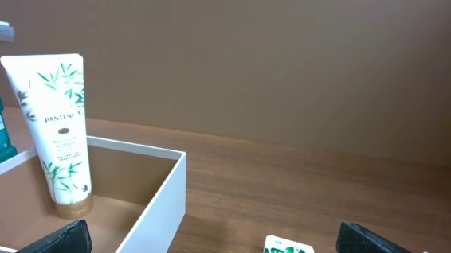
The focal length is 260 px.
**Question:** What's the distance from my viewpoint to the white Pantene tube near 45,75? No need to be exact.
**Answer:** 11 in

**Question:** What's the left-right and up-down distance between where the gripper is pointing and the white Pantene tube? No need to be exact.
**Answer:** 8 in left / 1 in up

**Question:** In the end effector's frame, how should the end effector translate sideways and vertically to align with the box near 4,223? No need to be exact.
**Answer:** 10 in left / 5 in down

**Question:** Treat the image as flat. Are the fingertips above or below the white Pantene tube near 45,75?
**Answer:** below

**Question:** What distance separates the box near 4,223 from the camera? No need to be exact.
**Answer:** 11 in

